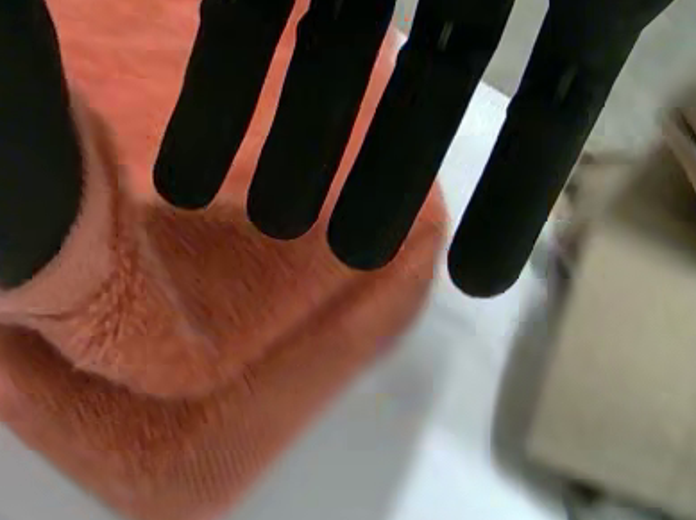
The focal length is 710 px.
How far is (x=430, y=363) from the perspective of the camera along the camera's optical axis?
22.4 centimetres

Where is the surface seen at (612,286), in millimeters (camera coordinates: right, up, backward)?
(70, -7, -197)

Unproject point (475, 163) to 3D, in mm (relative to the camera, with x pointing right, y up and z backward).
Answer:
(71, 54, -417)

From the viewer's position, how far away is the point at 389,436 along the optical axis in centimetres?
18.9

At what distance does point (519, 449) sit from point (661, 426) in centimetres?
4.6

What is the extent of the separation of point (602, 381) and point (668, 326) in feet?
0.07

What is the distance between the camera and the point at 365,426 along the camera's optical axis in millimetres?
187

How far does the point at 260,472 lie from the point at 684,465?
100 millimetres

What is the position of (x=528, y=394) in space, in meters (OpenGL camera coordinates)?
(0.058, -0.044, -0.237)

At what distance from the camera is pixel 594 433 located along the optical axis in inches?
7.12

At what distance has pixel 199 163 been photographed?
131mm

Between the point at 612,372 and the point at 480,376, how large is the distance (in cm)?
5.5

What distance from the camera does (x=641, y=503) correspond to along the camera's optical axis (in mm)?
182

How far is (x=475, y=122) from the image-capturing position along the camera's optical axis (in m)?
0.48

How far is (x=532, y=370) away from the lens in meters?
0.25

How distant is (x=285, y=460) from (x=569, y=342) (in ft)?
0.27

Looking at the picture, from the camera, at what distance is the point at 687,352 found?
0.18 metres
